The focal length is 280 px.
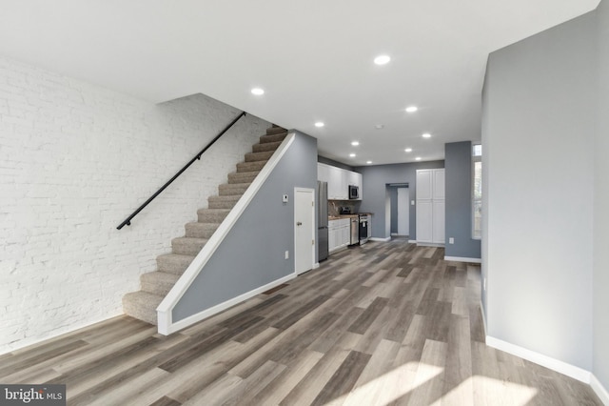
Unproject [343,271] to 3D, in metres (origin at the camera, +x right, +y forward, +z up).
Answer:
(0.77, 5.59, -1.35)

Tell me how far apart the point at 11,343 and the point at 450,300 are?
16.2 ft

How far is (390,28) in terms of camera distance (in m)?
2.17

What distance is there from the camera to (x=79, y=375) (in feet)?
7.40

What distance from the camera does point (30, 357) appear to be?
2.50 meters

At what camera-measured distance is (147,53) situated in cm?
255

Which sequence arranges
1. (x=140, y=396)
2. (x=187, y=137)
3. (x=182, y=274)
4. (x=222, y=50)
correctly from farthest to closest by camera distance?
(x=187, y=137)
(x=182, y=274)
(x=222, y=50)
(x=140, y=396)

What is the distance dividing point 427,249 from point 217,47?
24.5ft

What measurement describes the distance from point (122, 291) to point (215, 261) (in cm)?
118

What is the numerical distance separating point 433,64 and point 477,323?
9.31ft

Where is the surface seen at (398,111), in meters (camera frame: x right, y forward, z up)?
(1.37, 4.11, 1.34)

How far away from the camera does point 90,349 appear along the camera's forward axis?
2.66 m

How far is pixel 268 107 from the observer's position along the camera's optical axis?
394cm

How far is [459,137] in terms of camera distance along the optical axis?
5898mm

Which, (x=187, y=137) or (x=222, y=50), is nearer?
(x=222, y=50)

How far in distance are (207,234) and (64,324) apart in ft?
5.80

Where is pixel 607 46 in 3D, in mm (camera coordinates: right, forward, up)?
(2037, 1888, 1052)

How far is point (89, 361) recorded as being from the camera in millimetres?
2459

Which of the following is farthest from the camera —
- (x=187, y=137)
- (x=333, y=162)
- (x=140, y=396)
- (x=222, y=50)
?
(x=333, y=162)

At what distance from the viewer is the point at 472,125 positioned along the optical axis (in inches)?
194

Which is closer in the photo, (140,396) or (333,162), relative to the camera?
(140,396)

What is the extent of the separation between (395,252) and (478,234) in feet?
6.61

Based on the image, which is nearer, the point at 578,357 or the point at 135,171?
the point at 578,357
